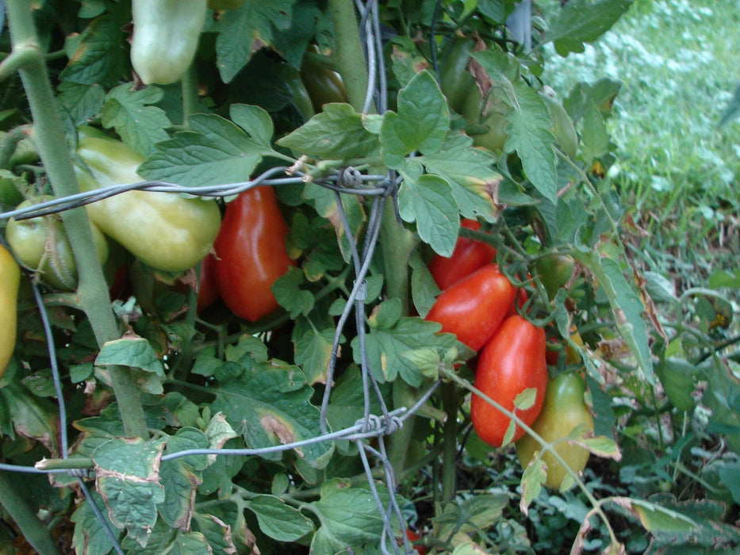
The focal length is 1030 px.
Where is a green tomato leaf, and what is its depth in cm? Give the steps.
Position in the image: (205, 155)
Edge pixels: (139, 167), (270, 148)
Size in pixels = √((270 − 139)² + (167 − 148)²) = 132 px
Actual size ≈ 7.2 cm
Depth = focal length × actual size / size in pixels = 1030 × 7.2 / 132 = 56.2 cm
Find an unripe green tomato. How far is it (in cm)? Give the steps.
Position in the image: (144, 211)
Edge pixels: (78, 152), (201, 258)
Size in pixels = √((201 − 78)² + (258 − 152)²) = 162 px
Actual size ≈ 8.7 cm
Depth = focal length × actual size / size in pixels = 1030 × 8.7 / 162 = 55.3 cm
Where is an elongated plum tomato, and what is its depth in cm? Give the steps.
Position in the image: (508, 377)
Edge pixels: (489, 444), (526, 320)
Size in pixels = √((526 − 489)² + (444 − 320)²) = 129 px
Actual size ≈ 7.8 cm
Depth = focal length × actual size / size in pixels = 1030 × 7.8 / 129 = 62.3 cm
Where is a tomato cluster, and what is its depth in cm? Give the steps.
Position in the image: (507, 357)
Edge pixels: (462, 222), (564, 474)
Size in pixels = √((564 − 462)² + (474 − 222)²) = 272 px
Actual size ≈ 16.5 cm
Depth = focal length × actual size / size in pixels = 1030 × 16.5 / 272 = 62.5 cm
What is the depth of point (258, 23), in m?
0.566
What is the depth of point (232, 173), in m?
0.558
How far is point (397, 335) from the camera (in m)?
0.613
